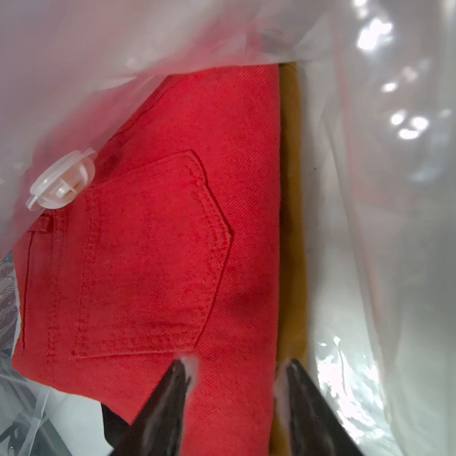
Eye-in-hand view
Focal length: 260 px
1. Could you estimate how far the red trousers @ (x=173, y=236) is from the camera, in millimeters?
155 mm, roughly.
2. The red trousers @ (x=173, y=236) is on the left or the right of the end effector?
The answer is left.
